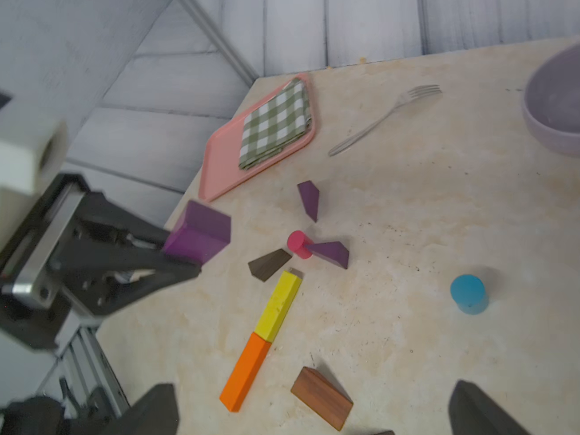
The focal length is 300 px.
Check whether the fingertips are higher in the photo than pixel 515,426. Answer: Yes.
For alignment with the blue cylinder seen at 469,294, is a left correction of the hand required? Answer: No.
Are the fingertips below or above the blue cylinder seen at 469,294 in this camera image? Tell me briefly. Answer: The fingertips appear below the blue cylinder seen at 469,294 in the camera image.
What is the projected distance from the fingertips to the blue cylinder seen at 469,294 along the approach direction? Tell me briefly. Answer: 15.4 cm in the pointing direction.
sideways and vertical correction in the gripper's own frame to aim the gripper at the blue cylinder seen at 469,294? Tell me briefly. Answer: Shift 13.8 cm right and 9.1 cm down.
